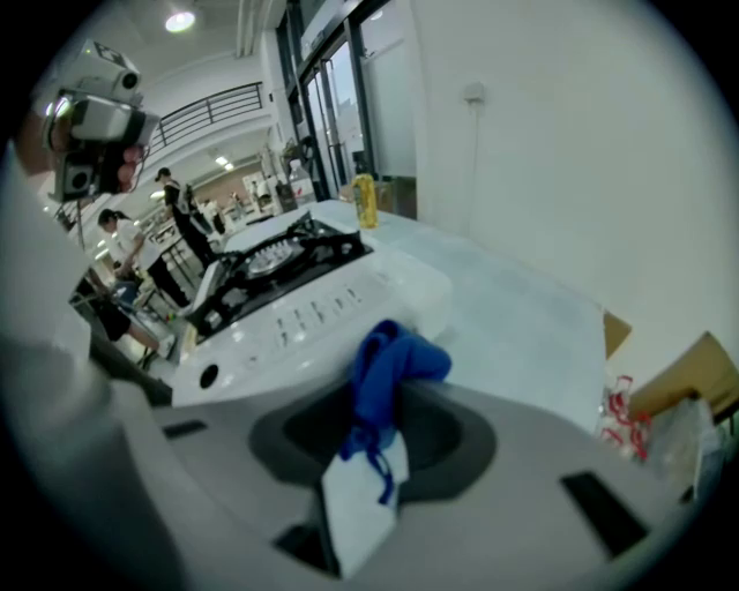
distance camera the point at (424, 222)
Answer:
The point at (424, 222) sits about 1.136 m away.
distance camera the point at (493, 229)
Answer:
The point at (493, 229) sits about 0.769 m away.
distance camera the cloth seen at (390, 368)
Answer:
The cloth seen at (390, 368) sits about 0.096 m away.
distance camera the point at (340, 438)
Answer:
The point at (340, 438) sits about 0.084 m away.
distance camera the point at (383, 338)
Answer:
The point at (383, 338) sits about 0.102 m away.
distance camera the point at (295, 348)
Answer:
The point at (295, 348) sits about 0.109 m away.
